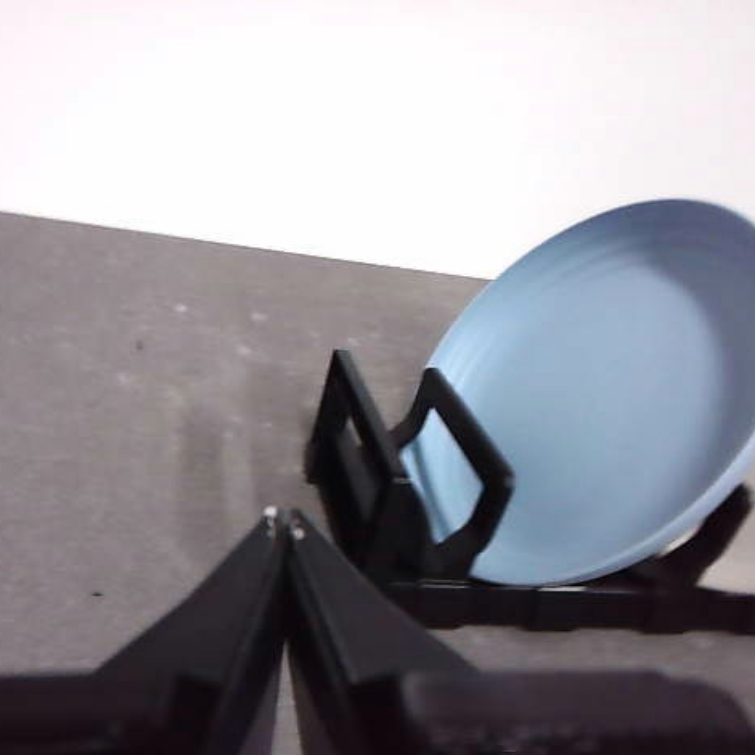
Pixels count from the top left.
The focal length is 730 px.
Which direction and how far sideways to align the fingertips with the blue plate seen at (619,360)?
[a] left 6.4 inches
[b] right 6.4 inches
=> [b]
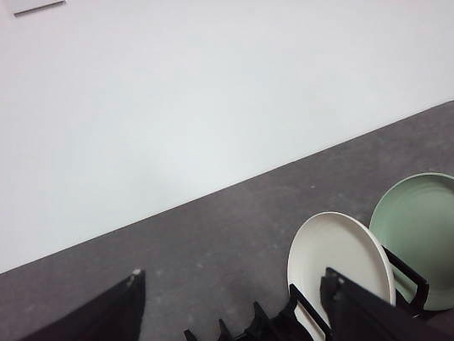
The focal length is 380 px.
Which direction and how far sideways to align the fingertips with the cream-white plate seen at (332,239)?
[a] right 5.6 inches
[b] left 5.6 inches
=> [a]
